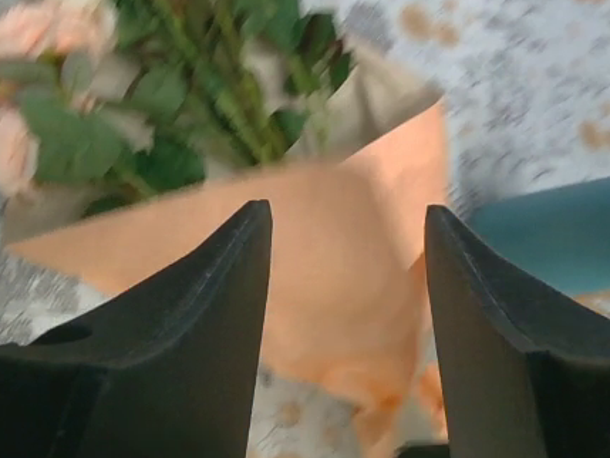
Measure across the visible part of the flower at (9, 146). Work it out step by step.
True size ≈ 5.3 cm
Opposite edges: (9, 108), (9, 196)
Apparent size = 196 − 108 = 88 px
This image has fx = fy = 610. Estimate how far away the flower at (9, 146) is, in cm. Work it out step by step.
Depth = focal length × true size ÷ apparent size = 610 × 5.3 ÷ 88 = 36.7 cm
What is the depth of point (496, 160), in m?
0.626
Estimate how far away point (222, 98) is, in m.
0.433
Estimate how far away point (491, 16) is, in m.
0.683
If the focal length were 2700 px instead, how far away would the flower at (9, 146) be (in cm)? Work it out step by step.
Depth = focal length × true size ÷ apparent size = 2700 × 5.3 ÷ 88 = 162.6 cm
